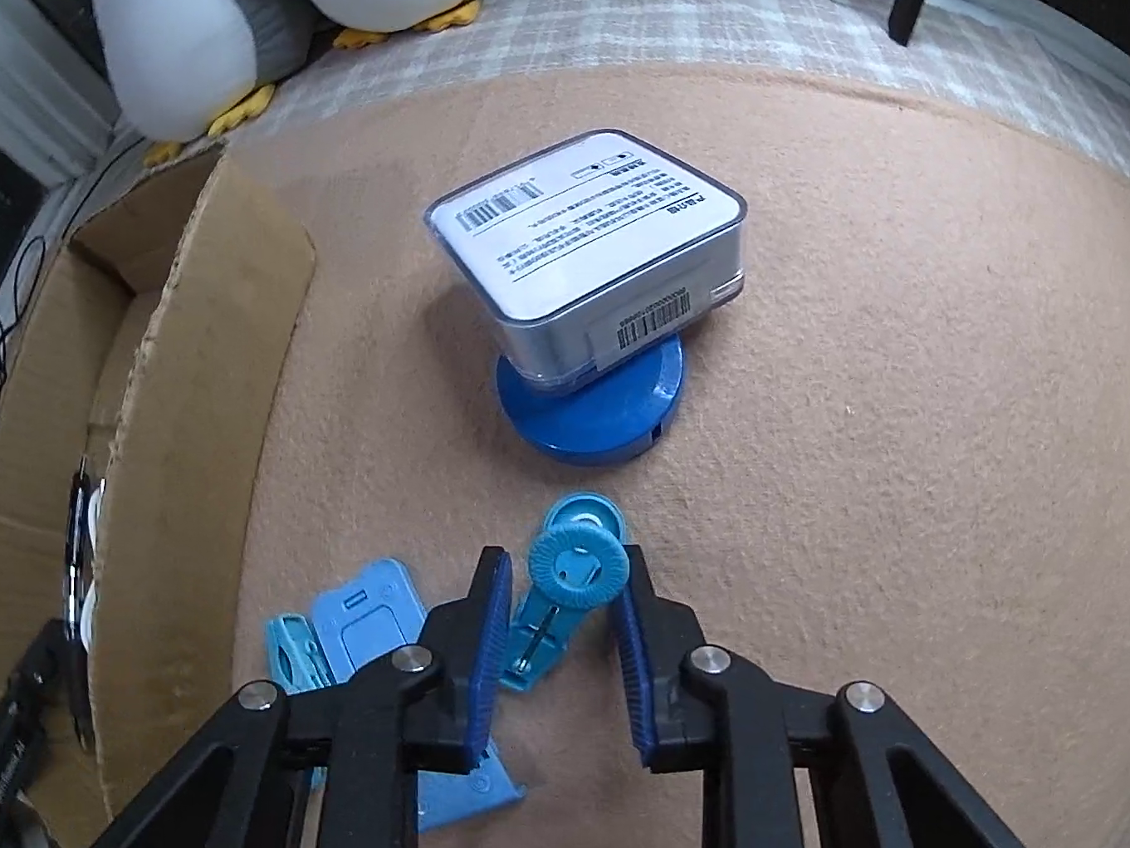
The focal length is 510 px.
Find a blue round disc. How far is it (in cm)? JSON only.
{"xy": [599, 410], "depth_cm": 12.4}
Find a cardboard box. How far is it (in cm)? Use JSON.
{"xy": [168, 435], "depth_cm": 11.0}
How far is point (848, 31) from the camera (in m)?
0.174
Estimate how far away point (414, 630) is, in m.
0.126
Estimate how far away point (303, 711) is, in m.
0.065
